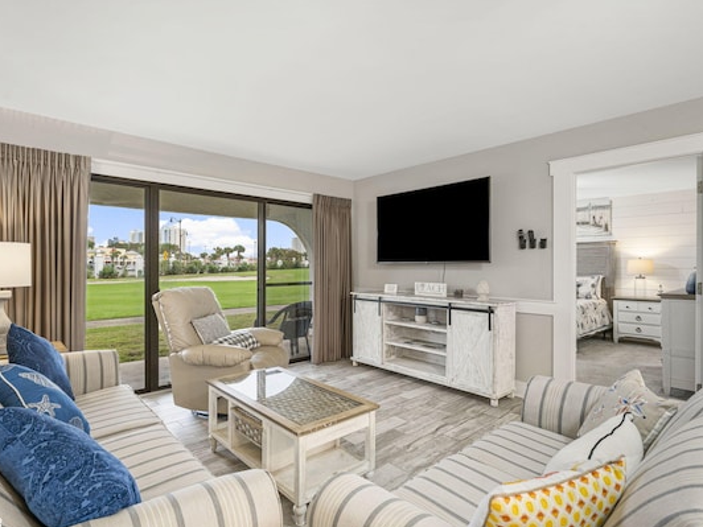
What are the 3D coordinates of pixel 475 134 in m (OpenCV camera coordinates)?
(1.11, -1.18, 3.48)

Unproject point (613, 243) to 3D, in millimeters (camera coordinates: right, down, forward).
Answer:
(4391, -330, 6560)

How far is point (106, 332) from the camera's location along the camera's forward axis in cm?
335

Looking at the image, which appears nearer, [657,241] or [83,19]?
[83,19]

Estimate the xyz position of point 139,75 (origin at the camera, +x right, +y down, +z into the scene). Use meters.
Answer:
(-1.34, -1.18, 2.29)

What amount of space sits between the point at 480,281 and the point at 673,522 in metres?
3.41

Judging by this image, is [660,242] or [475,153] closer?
[475,153]

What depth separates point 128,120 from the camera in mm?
2977

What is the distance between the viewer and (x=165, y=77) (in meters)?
2.32

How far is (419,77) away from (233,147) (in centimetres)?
208

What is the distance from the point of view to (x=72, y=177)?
300cm

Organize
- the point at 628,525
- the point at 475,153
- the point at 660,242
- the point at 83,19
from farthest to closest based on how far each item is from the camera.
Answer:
1. the point at 660,242
2. the point at 475,153
3. the point at 83,19
4. the point at 628,525

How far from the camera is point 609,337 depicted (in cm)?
640

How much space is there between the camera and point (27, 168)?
9.23 feet

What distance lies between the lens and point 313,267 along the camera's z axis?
4.80m

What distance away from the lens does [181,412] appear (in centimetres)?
302

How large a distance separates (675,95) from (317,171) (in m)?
3.34

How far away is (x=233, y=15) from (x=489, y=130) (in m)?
2.40

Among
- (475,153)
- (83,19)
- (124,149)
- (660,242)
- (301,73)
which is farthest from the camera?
(660,242)

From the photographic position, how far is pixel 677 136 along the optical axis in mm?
2907

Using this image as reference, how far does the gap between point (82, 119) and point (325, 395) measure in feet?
9.58

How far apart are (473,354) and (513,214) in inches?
55.6

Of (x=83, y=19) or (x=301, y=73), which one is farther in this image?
(x=301, y=73)
